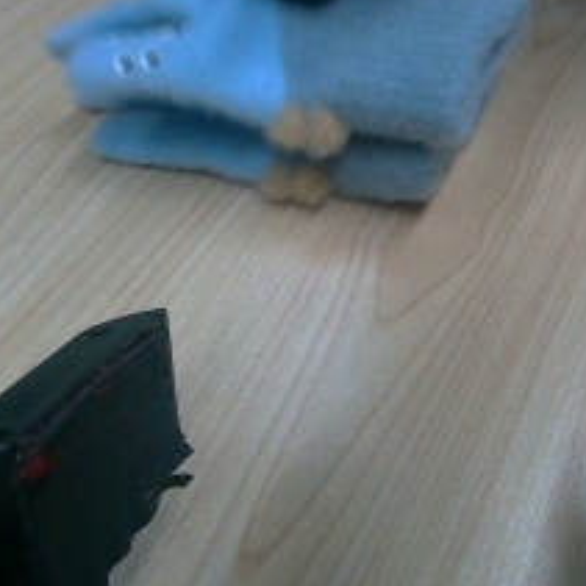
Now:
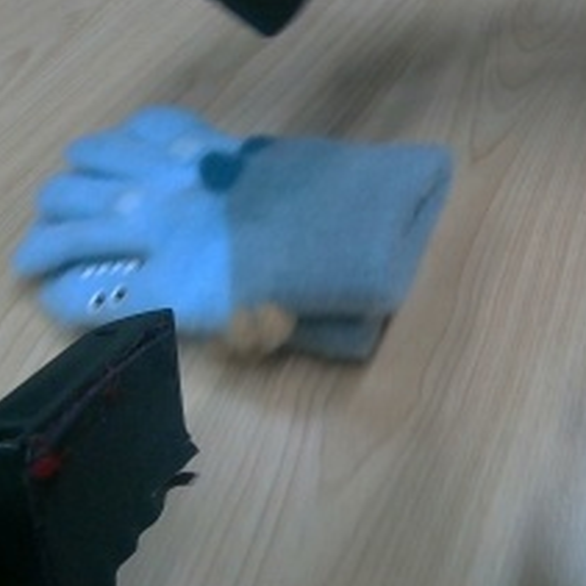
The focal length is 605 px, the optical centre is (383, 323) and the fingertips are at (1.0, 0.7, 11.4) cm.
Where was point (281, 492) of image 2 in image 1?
[336, 321]
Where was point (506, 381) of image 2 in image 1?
[569, 238]
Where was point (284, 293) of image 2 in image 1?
[346, 103]
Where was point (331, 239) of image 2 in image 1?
[402, 56]
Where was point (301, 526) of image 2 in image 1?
[356, 346]
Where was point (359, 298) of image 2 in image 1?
[427, 124]
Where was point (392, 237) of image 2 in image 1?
[469, 69]
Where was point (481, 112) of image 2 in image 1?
[548, 4]
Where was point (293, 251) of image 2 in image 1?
[359, 60]
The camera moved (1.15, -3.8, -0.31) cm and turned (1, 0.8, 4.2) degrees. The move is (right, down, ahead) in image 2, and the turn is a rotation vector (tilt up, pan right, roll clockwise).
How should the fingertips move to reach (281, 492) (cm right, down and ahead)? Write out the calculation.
In image 1: (336, 321)
Lens distortion: small
With the camera's turn undone = (336, 321) rotated by (-1, -0.8, -4.2) degrees = (328, 335)
Shift in y = 335 - 492 = -157 px
Pixels from centre = 335 - 323 = 12 px
Depth = (focal length * move down - pixels from centre * move ahead) / shift = (605 * (-3.8) - 12 * (-0.31)) / (-157) = (-2299 - (-3.72)) / (-157) = -2295.28 / (-157) = 14.6 cm
Right of the camera = (x - centre x) * depth / focal length = (281 - 383) * 14.6 / 605 = -2.5 cm
Down from the camera = (y - centre y) * depth / focal length = (492 - 323) * 14.6 / 605 = 4.1 cm
Offset = (right, down, depth) - fingertips = (-2.5, 4.1, 14.6) - (1.0, 0.7, 11.4) = (-3.5, 3.4, 3.2) cm
Between the fingers? no
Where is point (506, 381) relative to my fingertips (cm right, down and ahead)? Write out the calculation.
In image 1: (569, 238)
Lens distortion: small
With the camera's turn undone = (569, 238) rotated by (-1, -0.8, -4.2) degrees = (553, 236)
Shift in y = 236 - 381 = -145 px
Pixels from centre = 236 - 323 = -87 px
Depth = (focal length * move down - pixels from centre * move ahead) / shift = (605 * (-3.8) - (-87) * (-0.31)) / (-145) = (-2299 - 26.97) / (-145) = -2325.97 / (-145) = 16.0 cm
Right of the camera = (x - centre x) * depth / focal length = (506 - 383) * 16.0 / 605 = 3.3 cm
Down from the camera = (y - centre y) * depth / focal length = (381 - 323) * 16.0 / 605 = 1.5 cm
Offset = (right, down, depth) - fingertips = (3.3, 1.5, 16.0) - (1.0, 0.7, 11.4) = (2.3, 0.8, 4.6) cm
Between the fingers? no
